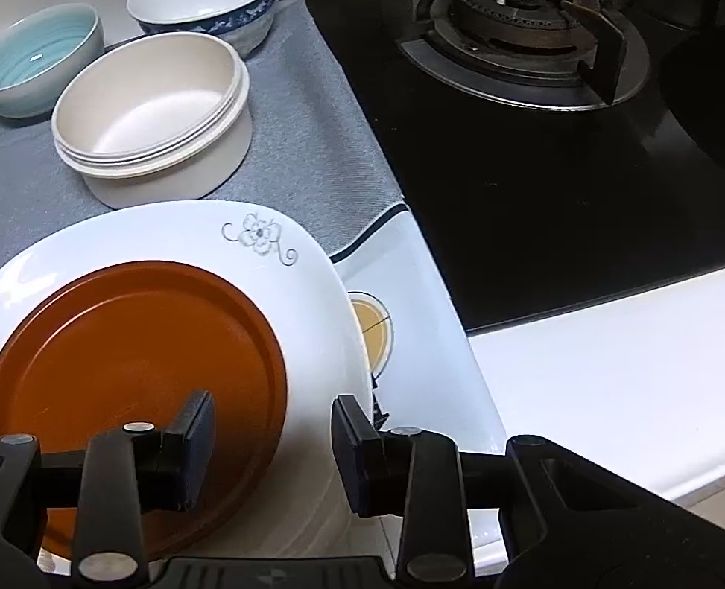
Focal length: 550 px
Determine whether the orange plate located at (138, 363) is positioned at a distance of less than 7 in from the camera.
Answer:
no
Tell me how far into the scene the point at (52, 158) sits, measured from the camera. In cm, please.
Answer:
34.4 cm
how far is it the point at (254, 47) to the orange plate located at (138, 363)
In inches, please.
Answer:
10.4 in
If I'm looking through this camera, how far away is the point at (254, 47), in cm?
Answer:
38.5 cm
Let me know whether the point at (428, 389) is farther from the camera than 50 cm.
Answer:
no
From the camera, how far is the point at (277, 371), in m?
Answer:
0.224 m
